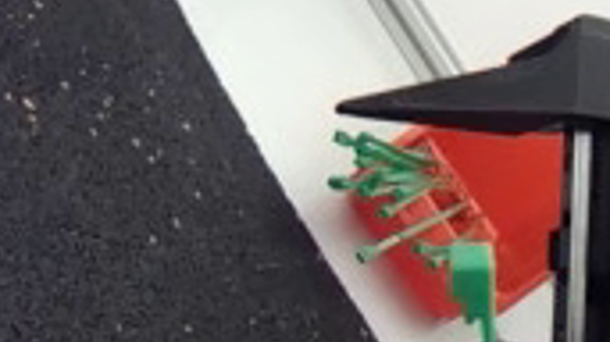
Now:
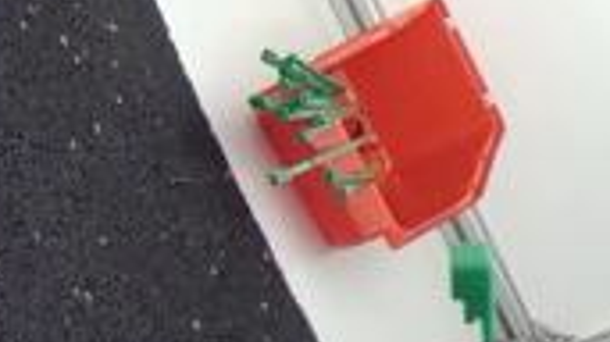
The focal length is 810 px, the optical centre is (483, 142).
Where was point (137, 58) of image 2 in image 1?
[214, 154]
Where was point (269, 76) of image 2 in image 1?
[346, 157]
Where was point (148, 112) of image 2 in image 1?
[229, 204]
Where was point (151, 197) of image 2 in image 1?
[237, 285]
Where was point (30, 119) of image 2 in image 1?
[106, 219]
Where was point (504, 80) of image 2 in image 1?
hidden
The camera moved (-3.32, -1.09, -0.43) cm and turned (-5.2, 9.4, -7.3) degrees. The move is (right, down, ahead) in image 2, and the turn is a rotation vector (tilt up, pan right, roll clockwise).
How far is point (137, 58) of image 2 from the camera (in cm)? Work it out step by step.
Same point in image 1: (214, 154)
Lens distortion: too large to triangulate
Estimated depth ≈ 44.9 cm
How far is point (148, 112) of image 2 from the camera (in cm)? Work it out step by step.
Same point in image 1: (229, 204)
Lens distortion: too large to triangulate
Estimated depth ≈ 43.9 cm
